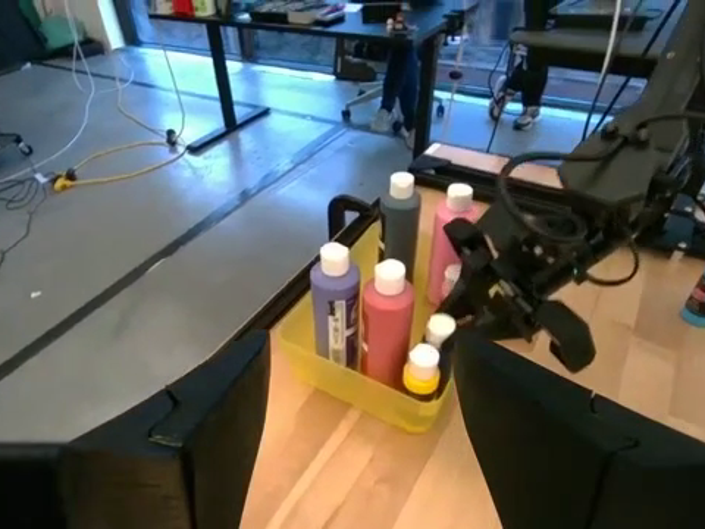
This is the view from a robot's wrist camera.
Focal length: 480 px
The grey bottle at (400, 221) and the tall purple bottle at (335, 303): which of them is farther from the lens?
Options: the tall purple bottle | the grey bottle
the grey bottle
Give an estimate of the distance between the grey bottle at (400, 221) and the tall purple bottle at (335, 303).
Options: 16.1 cm | 33.4 cm
16.1 cm
So how far away from us is the pink bottle at (387, 322) in this picture?
Options: 29.0 cm | 67.7 cm | 44.3 cm
44.3 cm
Depth ordering question: the surface at (176, 109) in front of the surface at (670, 315) relative to the camera?
Options: Yes | No
No
